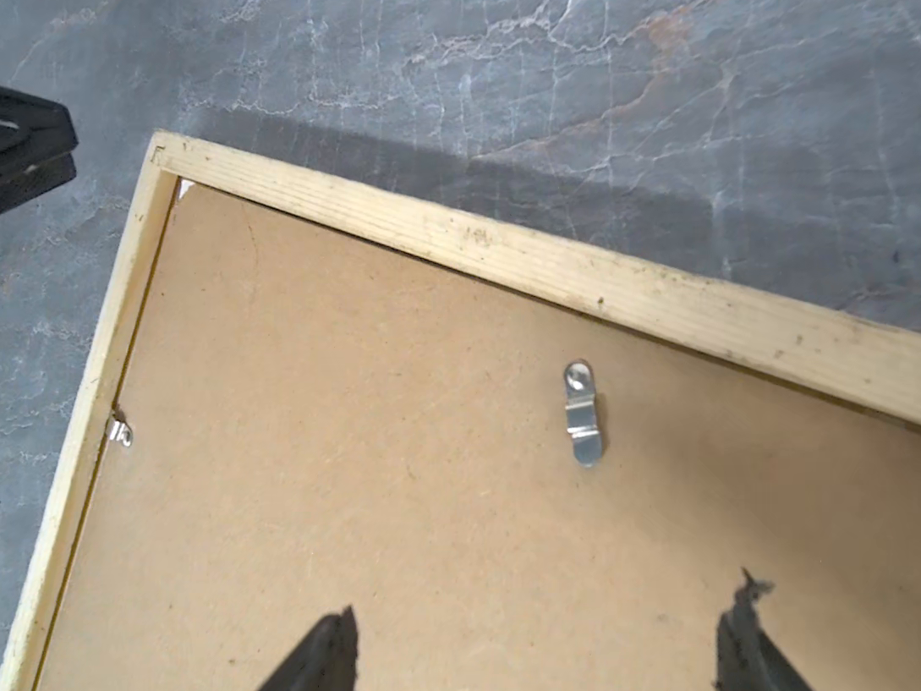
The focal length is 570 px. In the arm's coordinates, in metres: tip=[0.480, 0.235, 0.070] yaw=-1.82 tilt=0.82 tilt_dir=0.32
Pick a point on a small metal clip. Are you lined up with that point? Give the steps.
Small metal clip: at (578, 375)
Where the gripper would land if lowered straight down: (617, 591)
Offset right in the image ≈ -0.008 m
Offset up in the image ≈ 0.047 m
Image right, in the arm's axes = (cos(yaw), sin(yaw)) = (cos(-1.82), sin(-1.82)) = (-0.247, -0.969)
Image up, in the arm's axes = (-sin(yaw), cos(yaw)) = (0.969, -0.247)
Move = offset right × image right + offset up × image up = -0.008 × (-0.247, -0.969) + 0.047 × (0.969, -0.247) = (0.048, -0.004) m
Goal = tip + move = (0.480, 0.235) + (0.048, -0.004) = (0.528, 0.231) m
Distance to move = √(0.048² + (-0.004)²) = 0.048 m
Lined up (within 0.02 m)? 0.048 ≥ 0.02, so no
